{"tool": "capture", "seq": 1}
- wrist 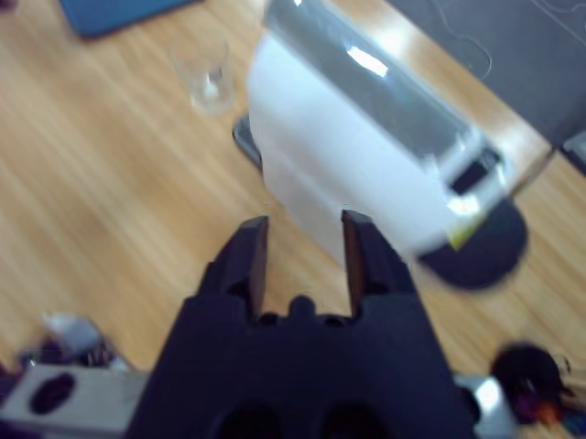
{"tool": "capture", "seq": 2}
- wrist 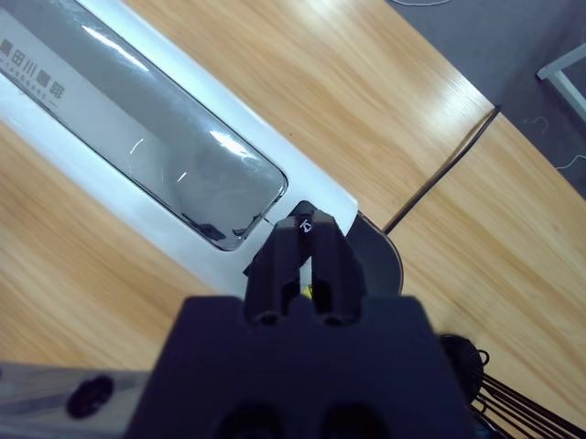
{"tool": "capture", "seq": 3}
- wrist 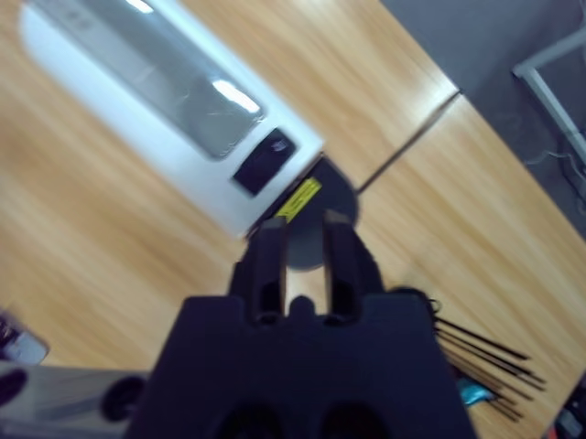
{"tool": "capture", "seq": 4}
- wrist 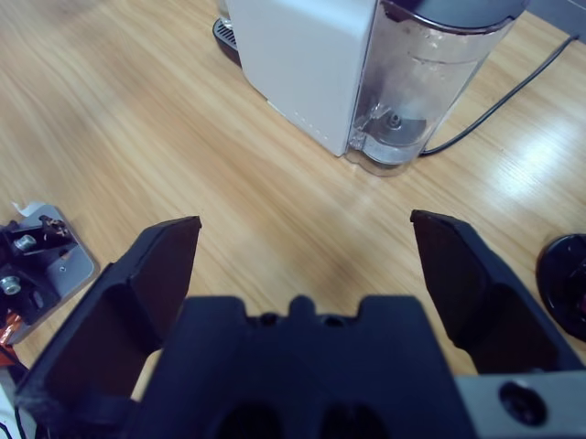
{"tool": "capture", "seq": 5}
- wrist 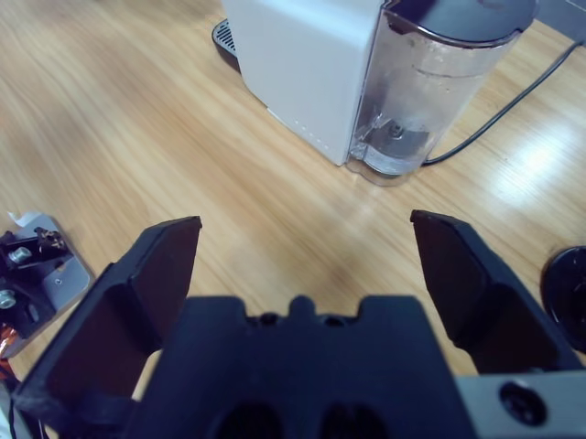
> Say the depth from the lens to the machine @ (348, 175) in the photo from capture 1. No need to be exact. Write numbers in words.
twenty centimetres
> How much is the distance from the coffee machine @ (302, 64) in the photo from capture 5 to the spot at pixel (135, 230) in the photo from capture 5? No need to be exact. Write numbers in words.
twenty-four centimetres
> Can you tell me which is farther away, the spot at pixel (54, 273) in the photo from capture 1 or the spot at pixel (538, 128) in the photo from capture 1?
the spot at pixel (538, 128) in the photo from capture 1
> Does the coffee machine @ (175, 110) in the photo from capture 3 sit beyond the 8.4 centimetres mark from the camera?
yes
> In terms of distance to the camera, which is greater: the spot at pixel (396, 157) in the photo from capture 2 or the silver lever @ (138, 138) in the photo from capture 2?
the spot at pixel (396, 157) in the photo from capture 2
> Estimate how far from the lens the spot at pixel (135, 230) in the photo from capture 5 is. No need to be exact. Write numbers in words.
twenty-nine centimetres
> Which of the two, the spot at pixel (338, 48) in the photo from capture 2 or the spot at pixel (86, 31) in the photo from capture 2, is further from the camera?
the spot at pixel (338, 48) in the photo from capture 2
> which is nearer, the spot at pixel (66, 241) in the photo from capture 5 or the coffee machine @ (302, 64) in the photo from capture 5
the coffee machine @ (302, 64) in the photo from capture 5
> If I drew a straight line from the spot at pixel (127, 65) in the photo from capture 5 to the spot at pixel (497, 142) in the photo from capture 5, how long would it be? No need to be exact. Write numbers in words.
fifty centimetres
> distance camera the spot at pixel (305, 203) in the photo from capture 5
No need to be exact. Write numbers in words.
thirty centimetres
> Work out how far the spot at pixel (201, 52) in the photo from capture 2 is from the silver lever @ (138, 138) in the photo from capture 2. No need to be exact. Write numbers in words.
twenty-nine centimetres
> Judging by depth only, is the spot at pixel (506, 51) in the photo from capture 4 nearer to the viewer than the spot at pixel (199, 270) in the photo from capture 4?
no
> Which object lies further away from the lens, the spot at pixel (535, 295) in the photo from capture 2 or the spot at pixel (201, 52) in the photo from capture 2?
the spot at pixel (535, 295) in the photo from capture 2
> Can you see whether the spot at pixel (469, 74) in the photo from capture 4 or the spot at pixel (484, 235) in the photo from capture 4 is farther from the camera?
the spot at pixel (484, 235) in the photo from capture 4
